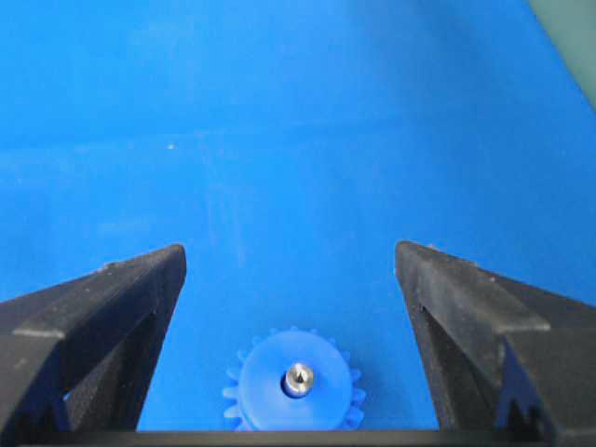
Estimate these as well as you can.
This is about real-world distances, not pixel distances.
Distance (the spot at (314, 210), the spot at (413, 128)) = 9.6 centimeters
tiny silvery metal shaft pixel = (299, 375)
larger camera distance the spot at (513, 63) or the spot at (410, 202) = the spot at (513, 63)
